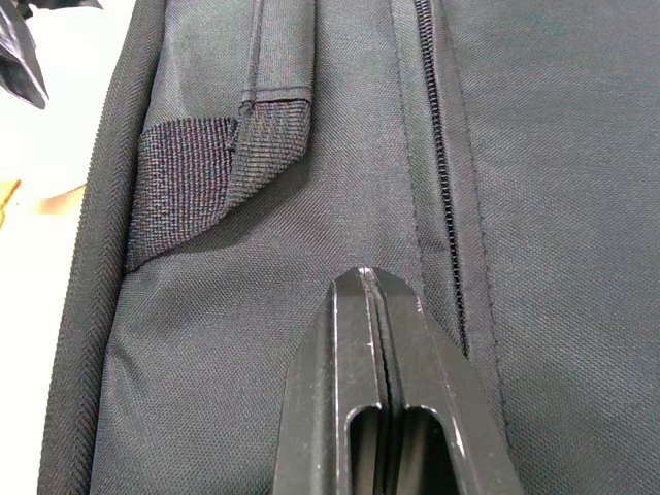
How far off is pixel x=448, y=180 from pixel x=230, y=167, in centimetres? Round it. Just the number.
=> 6
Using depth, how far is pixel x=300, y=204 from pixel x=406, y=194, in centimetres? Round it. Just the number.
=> 3
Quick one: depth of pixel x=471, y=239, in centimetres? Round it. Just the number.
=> 10
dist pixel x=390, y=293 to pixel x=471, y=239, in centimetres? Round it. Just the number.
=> 3
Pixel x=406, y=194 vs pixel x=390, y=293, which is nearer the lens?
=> pixel x=390, y=293
